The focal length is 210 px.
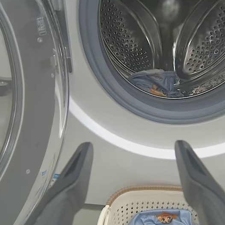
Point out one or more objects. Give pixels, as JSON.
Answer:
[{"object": "steel drum", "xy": [198, 24]}]

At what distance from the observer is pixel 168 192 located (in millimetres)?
439

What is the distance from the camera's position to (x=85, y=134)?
39.7 centimetres

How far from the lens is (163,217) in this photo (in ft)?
1.49

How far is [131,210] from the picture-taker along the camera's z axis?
455 mm

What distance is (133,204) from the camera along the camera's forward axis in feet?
1.48
